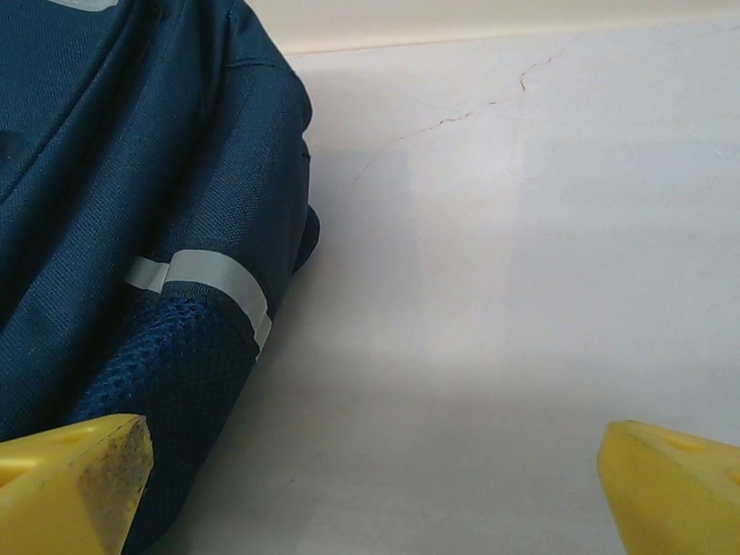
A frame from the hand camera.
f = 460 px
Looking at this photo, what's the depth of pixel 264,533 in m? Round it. 0.15 meters
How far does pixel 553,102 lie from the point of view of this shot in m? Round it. 0.30 meters
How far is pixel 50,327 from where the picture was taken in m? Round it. 0.12 meters
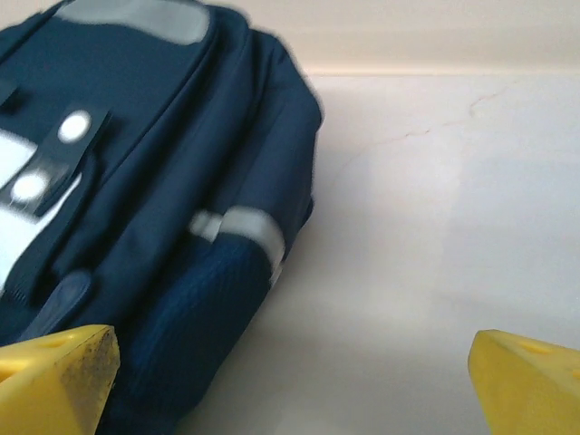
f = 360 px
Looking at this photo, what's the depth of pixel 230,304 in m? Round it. 0.14 meters
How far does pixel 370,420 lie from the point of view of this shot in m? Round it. 0.16 meters
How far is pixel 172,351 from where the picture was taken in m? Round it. 0.12 meters
